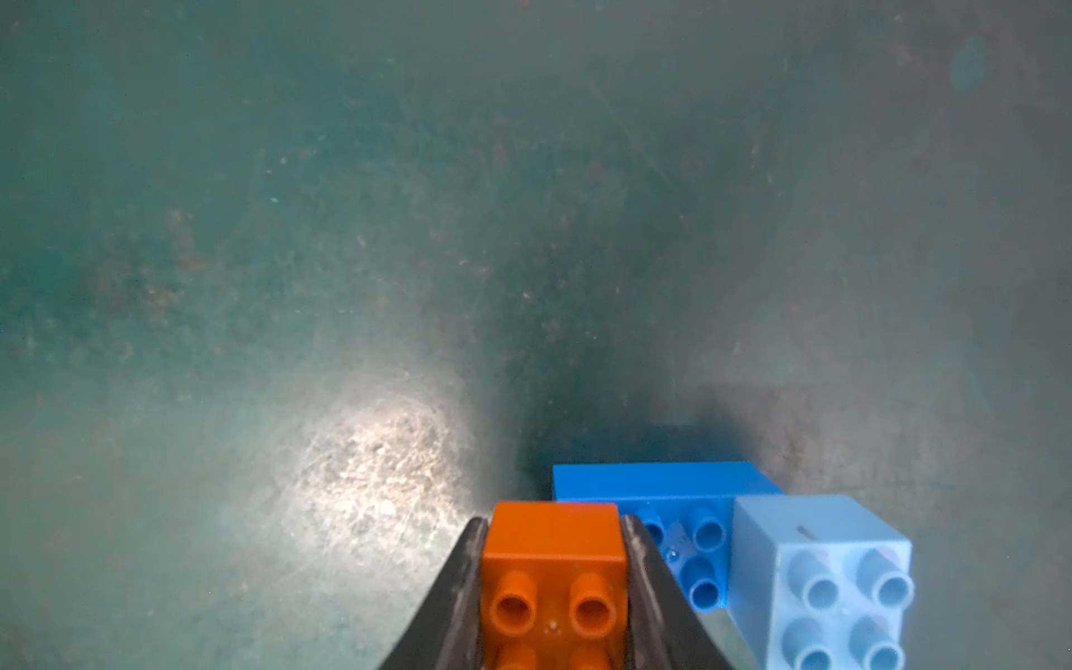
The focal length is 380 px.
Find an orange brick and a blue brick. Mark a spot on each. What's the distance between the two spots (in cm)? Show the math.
Orange brick: at (553, 564), depth ~ 7.2 cm
Blue brick: at (821, 582), depth ~ 8.4 cm
Offset across the image ~ 6.1 cm
Depth offset = 8.4 - 7.2 = 1.2 cm
Distance = sqrt(offset across the image**2 + depth offset**2) = sqrt(6.1**2 + 1.2**2) = 6.2 cm
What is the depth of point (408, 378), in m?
0.114
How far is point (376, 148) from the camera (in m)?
0.105
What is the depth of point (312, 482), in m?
0.116
